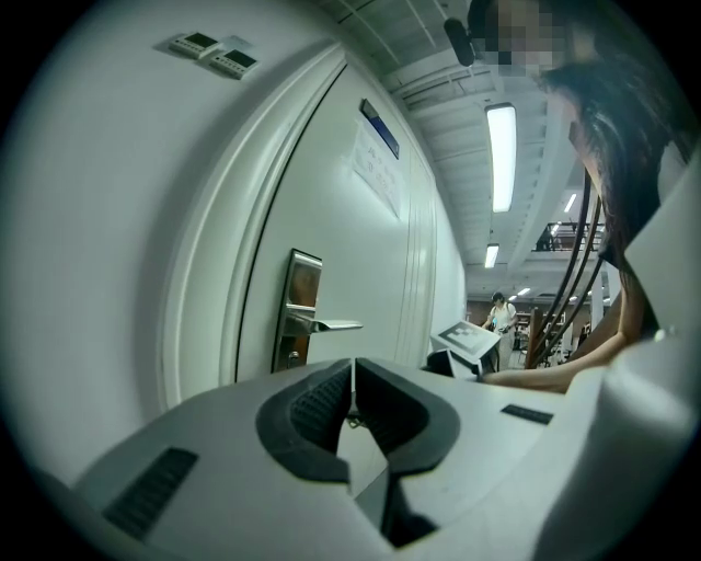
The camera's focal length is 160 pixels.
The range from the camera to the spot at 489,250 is 85 in.
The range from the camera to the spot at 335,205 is 15 in.
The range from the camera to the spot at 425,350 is 35 in.
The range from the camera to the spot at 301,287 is 12 in.
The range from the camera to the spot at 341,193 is 15 in.
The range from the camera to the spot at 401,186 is 26 in.
